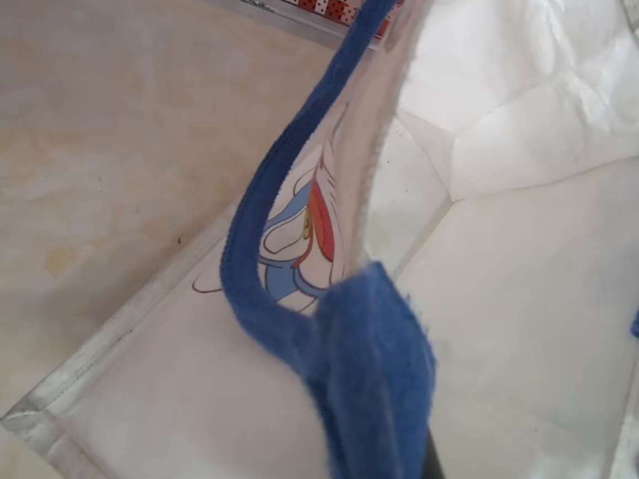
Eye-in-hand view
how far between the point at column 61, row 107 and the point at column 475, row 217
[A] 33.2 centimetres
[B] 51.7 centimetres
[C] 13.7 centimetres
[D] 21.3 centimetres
[A]
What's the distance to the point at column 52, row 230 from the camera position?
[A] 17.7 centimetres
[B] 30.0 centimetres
[B]
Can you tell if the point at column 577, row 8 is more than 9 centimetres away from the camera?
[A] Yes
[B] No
[A]
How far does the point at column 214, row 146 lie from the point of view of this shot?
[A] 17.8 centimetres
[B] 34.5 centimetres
[B]
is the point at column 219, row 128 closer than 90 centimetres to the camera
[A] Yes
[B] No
[A]
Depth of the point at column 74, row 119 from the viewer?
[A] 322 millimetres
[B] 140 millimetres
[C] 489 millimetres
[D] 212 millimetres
[A]
